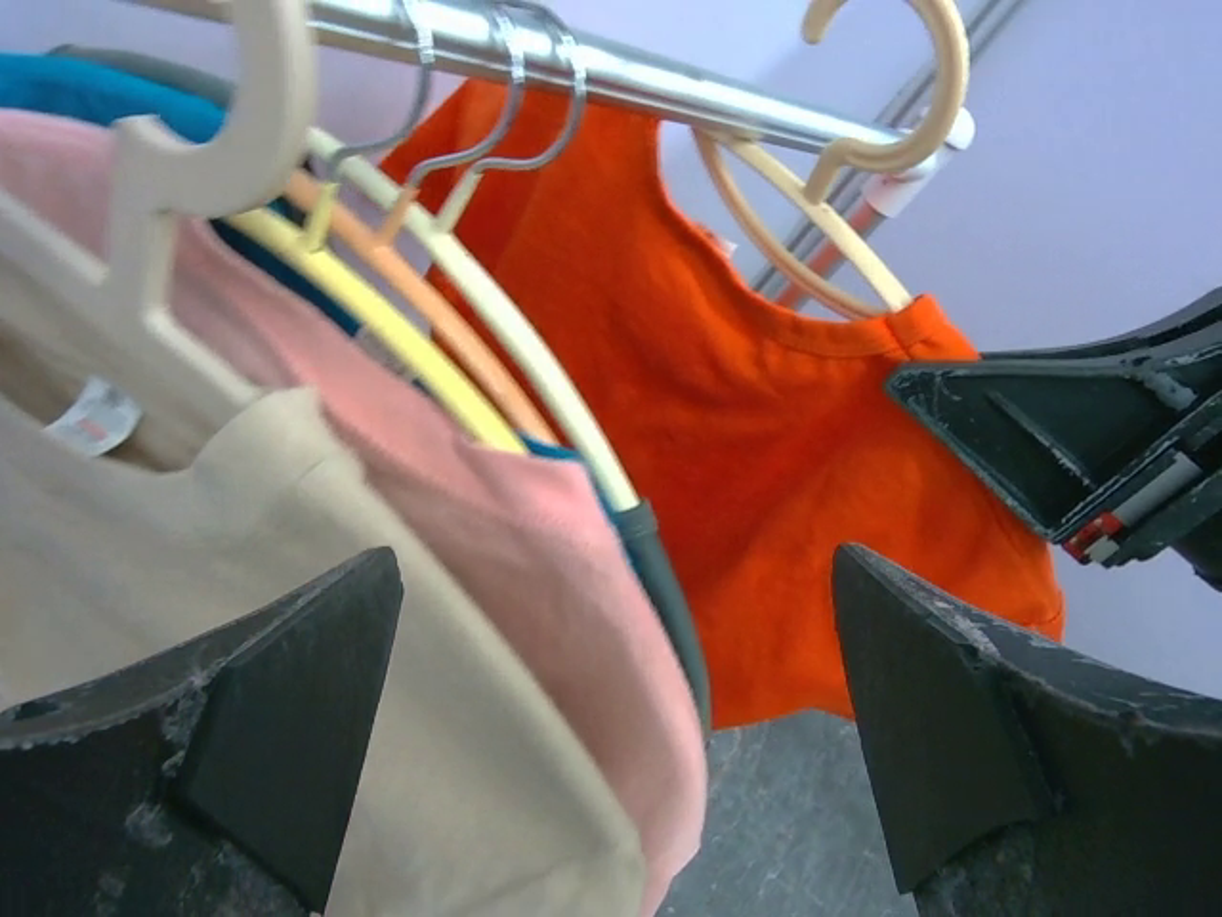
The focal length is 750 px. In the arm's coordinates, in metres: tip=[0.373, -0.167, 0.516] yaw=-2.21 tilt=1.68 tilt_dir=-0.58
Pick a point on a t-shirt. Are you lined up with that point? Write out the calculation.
T-shirt: at (69, 86)
Spot straight below the gripper: (431, 767)
Error right in the image ≈ -0.173 m
Error up in the image ≈ 0.163 m
Image right, in the arm's axes = (cos(yaw), sin(yaw)) = (cos(-2.21), sin(-2.21)) = (-0.597, -0.803)
Image up, in the arm's axes = (-sin(yaw), cos(yaw)) = (0.803, -0.597)
Move = error right * image right + error up * image up = -0.173 * (-0.597, -0.803) + 0.163 * (0.803, -0.597) = (0.234, 0.042) m
Goal = tip + move = (0.373, -0.167) + (0.234, 0.042) = (0.607, -0.125) m
Distance to move = sqrt(0.234^2 + 0.042^2) = 0.238 m
Lined up (within 0.02 m)? 0.238 >= 0.02, so no
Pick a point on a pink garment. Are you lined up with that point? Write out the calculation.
Pink garment: at (520, 530)
Spot straight below the gripper: (431, 767)
Error right in the image ≈ 0.000 m
Error up in the image ≈ 0.050 m
Image right, in the arm's axes = (cos(yaw), sin(yaw)) = (cos(-2.21), sin(-2.21)) = (-0.597, -0.803)
Image up, in the arm's axes = (-sin(yaw), cos(yaw)) = (0.803, -0.597)
Move = error right * image right + error up * image up = 0.000 * (-0.597, -0.803) + 0.050 * (0.803, -0.597) = (0.040, -0.030) m
Goal = tip + move = (0.373, -0.167) + (0.040, -0.030) = (0.413, -0.197) m
Distance to move = sqrt(0.040^2 + (-0.030)^2) = 0.050 m
Lined up (within 0.02 m)? 0.050 >= 0.02, so no
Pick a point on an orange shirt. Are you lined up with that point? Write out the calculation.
Orange shirt: at (749, 415)
Spot straight below the gripper: (431, 767)
Error right in the image ≈ 0.096 m
Error up in the image ≈ 0.154 m
Image right, in the arm's axes = (cos(yaw), sin(yaw)) = (cos(-2.21), sin(-2.21)) = (-0.597, -0.803)
Image up, in the arm's axes = (-sin(yaw), cos(yaw)) = (0.803, -0.597)
Move = error right * image right + error up * image up = 0.096 * (-0.597, -0.803) + 0.154 * (0.803, -0.597) = (0.066, -0.169) m
Goal = tip + move = (0.373, -0.167) + (0.066, -0.169) = (0.439, -0.336) m
Distance to move = sqrt(0.066^2 + (-0.169)^2) = 0.181 m
Lined up (within 0.02 m)? 0.181 >= 0.02, so no
